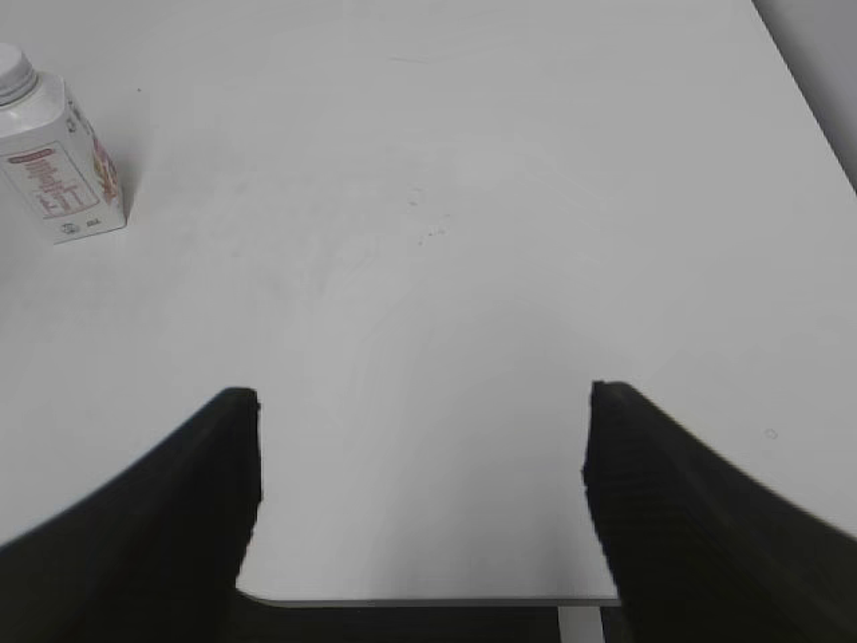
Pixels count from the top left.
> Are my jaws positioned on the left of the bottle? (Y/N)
N
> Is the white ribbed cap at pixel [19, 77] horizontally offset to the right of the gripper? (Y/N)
N
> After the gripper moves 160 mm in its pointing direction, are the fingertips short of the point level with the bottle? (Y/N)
Y
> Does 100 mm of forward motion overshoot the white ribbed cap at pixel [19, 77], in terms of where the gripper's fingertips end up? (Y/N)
N
